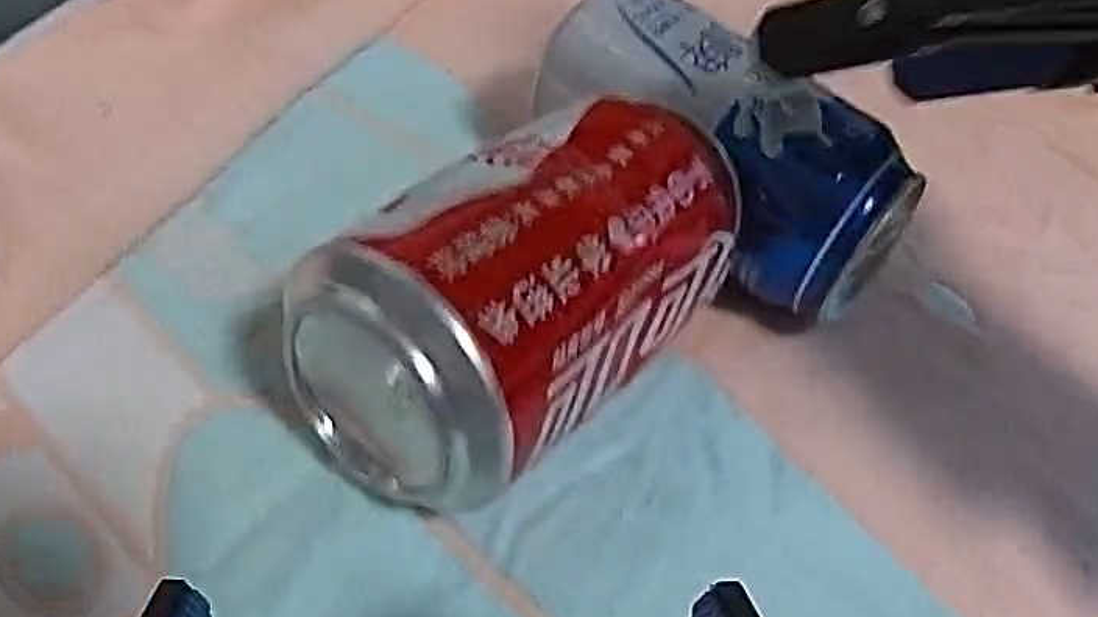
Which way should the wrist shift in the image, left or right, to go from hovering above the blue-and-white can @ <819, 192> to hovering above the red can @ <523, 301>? left
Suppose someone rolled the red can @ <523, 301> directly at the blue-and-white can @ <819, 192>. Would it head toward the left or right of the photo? right
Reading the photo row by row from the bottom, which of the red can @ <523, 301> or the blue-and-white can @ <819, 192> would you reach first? the red can
